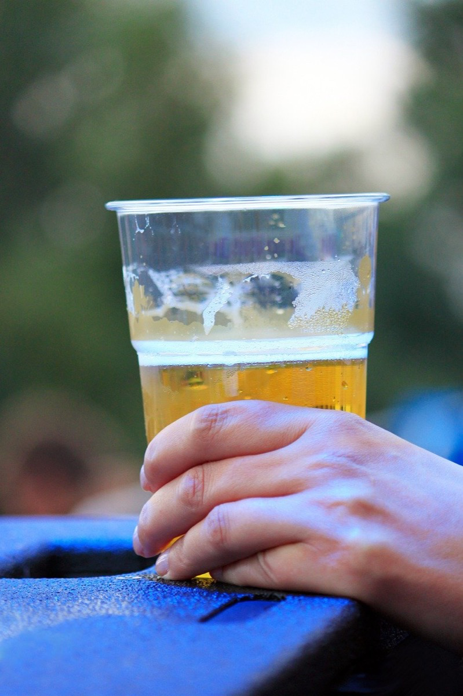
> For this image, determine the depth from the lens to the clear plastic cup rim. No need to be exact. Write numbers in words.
thirty-seven centimetres
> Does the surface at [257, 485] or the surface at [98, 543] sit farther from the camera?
the surface at [98, 543]
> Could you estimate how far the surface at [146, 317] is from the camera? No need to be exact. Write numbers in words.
forty centimetres
